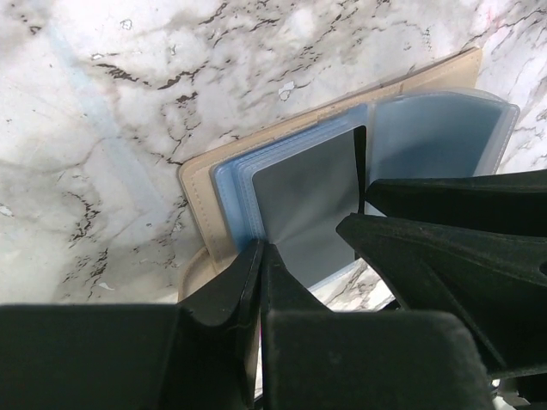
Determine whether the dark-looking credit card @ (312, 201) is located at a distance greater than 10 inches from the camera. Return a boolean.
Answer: false
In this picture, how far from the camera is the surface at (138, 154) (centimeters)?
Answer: Depth: 11.1 centimeters.
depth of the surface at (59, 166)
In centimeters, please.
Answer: Its depth is about 10.0 centimeters.
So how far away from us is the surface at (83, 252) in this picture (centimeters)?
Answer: Roughly 11.9 centimeters.
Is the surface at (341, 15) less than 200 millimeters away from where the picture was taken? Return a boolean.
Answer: true
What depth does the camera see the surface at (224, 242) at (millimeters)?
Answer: The depth is 146 millimeters.
